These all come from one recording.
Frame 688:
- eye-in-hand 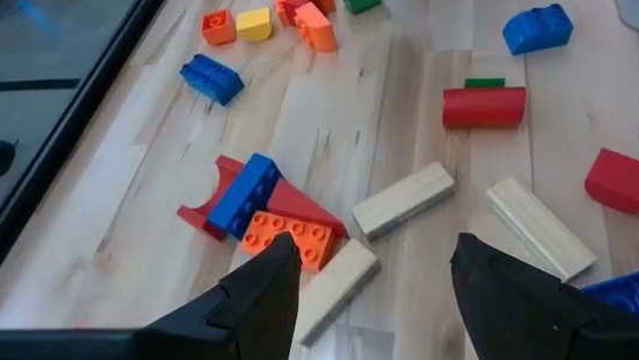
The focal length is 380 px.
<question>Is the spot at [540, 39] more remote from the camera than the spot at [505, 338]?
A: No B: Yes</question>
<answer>B</answer>
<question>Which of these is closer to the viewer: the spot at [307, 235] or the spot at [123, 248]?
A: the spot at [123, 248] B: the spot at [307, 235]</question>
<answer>B</answer>
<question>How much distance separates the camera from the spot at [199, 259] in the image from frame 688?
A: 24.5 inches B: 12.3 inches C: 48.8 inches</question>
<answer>B</answer>
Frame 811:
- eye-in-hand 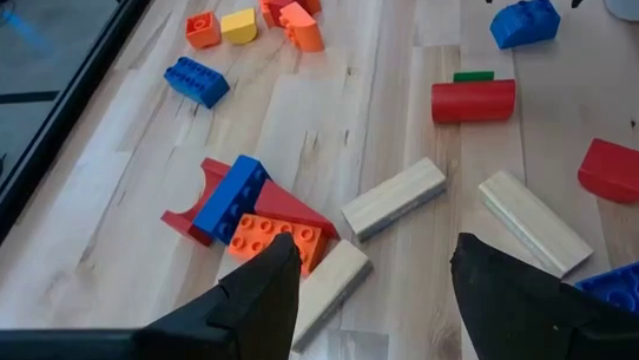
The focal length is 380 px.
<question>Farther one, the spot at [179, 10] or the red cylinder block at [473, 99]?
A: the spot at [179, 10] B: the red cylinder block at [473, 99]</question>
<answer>A</answer>
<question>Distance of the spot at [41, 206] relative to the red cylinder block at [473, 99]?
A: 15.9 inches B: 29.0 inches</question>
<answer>A</answer>
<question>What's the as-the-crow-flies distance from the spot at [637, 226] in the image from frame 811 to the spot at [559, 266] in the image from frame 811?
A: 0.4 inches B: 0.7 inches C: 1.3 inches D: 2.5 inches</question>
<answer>D</answer>
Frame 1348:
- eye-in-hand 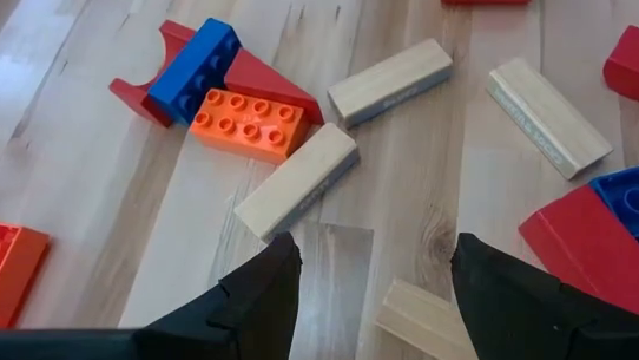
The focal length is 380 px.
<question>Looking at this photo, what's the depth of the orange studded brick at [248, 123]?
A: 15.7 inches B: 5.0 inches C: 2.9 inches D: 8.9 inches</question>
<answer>D</answer>
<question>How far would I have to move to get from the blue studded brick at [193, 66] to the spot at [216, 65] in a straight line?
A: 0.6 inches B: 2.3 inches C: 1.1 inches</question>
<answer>A</answer>
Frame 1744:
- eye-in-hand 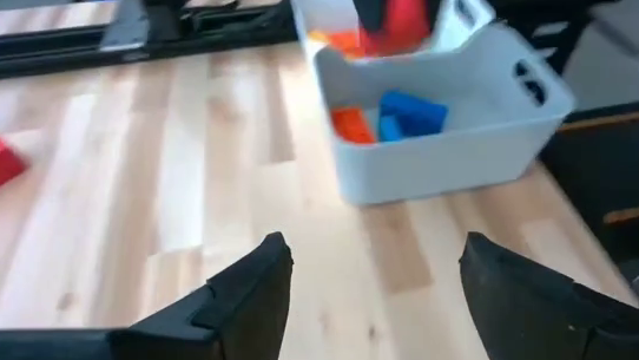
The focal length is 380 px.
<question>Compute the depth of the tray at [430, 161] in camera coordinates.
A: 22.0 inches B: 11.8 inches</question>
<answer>B</answer>
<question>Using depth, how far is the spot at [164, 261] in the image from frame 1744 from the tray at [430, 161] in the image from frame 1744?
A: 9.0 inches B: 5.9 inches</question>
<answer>A</answer>
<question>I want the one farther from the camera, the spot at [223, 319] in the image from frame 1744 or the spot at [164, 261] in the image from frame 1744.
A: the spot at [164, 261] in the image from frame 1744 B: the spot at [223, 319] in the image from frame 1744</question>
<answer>A</answer>
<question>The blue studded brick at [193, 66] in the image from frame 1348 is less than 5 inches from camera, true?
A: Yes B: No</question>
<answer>B</answer>
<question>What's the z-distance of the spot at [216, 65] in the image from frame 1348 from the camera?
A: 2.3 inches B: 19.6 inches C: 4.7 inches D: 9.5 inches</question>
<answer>D</answer>
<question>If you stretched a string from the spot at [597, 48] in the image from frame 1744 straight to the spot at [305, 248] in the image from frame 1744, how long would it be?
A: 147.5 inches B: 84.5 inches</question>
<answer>B</answer>
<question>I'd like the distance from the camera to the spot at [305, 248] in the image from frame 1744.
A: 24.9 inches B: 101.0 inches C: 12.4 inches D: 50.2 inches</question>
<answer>C</answer>
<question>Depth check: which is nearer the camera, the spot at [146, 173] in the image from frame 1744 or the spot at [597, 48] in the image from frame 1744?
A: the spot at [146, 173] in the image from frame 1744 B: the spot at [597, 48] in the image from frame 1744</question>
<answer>A</answer>
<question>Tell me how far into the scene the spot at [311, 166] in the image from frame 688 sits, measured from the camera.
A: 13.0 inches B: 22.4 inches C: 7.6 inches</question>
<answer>A</answer>
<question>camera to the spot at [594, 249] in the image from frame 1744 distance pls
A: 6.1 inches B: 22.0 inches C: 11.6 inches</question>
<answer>C</answer>
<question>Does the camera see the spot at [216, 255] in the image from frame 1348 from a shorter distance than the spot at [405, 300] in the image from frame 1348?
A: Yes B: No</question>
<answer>B</answer>
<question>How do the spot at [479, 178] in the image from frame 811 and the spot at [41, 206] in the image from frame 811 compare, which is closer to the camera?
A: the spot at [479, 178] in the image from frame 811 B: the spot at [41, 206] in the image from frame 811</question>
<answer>A</answer>
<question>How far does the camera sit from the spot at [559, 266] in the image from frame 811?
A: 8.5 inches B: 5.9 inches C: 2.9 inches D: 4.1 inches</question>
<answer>A</answer>
